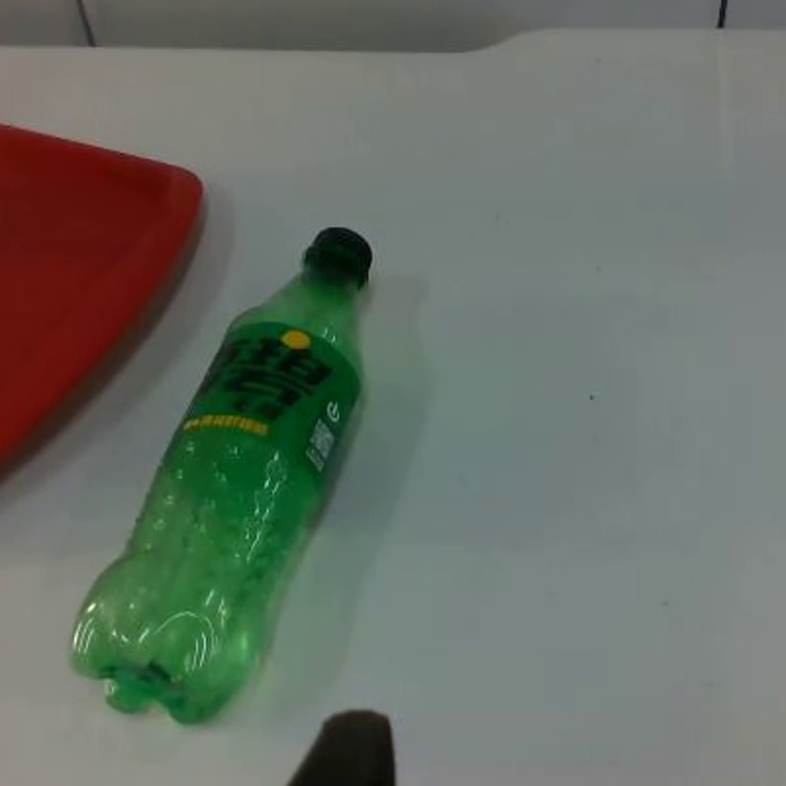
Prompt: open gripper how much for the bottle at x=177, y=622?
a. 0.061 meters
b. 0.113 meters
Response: a. 0.061 meters

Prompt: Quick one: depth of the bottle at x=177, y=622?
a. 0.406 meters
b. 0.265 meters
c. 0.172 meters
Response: a. 0.406 meters

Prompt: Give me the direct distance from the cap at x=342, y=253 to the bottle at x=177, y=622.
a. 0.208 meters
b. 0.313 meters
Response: a. 0.208 meters

